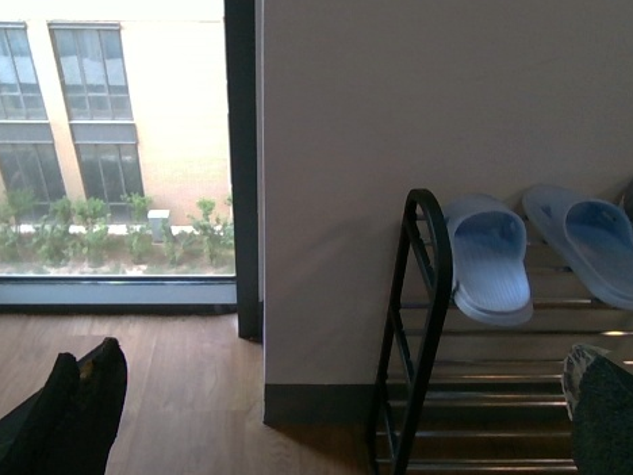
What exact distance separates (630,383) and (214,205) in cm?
107.9

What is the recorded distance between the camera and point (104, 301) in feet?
3.99

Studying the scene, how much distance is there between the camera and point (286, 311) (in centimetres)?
78.1

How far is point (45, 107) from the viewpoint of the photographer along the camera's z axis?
1.01 m

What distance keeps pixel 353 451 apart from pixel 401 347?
321 millimetres

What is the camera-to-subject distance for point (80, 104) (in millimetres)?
1009

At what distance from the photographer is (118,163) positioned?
1.08m

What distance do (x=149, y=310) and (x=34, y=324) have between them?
26.3cm

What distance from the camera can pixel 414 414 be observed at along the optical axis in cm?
61.3

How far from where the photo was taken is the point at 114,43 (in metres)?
0.94

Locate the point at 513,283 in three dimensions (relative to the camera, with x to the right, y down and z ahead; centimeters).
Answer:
(20.9, 4.9, 58.3)

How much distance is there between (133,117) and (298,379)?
58.3cm

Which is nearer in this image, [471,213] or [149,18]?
[471,213]

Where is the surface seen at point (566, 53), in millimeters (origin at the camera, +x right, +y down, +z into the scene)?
(263, -194, 580)

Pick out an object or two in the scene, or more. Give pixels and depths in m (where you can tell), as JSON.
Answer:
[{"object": "slides", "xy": [488, 257], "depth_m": 0.619}, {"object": "rack", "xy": [407, 374]}]

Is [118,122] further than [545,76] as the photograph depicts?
Yes

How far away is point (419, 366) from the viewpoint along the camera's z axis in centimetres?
57.0

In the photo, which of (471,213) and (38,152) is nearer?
(471,213)
